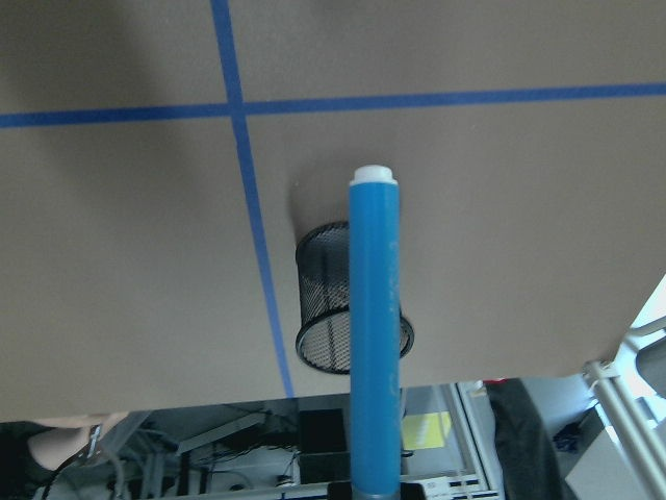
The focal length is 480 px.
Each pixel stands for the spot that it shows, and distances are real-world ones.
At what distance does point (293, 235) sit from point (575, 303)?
32.0 centimetres

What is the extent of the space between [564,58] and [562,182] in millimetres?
111

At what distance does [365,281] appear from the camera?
5.59 inches

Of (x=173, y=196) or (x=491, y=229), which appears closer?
(x=173, y=196)

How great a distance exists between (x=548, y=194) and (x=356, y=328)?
318 mm

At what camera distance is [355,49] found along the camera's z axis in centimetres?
30.2

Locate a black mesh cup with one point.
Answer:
[323, 302]

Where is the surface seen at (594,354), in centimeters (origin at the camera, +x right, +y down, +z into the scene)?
(32.5, 13.2, 59.6)

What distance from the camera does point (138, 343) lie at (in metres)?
0.502

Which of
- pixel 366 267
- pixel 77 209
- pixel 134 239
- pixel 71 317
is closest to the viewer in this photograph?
pixel 366 267

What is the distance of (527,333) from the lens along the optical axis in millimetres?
550

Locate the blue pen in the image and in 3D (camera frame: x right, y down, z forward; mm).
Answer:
[374, 334], at (12, 25, 141)

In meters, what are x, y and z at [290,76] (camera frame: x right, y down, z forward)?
(-0.027, -0.111, 0.311)

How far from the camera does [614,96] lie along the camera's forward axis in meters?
0.341

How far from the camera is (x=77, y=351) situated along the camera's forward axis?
1.653 feet

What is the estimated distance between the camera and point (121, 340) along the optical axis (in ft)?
1.626

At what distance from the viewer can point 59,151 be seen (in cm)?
33.6

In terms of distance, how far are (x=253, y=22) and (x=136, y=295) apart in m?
0.278

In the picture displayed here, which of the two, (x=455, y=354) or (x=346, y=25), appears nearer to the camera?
(x=346, y=25)
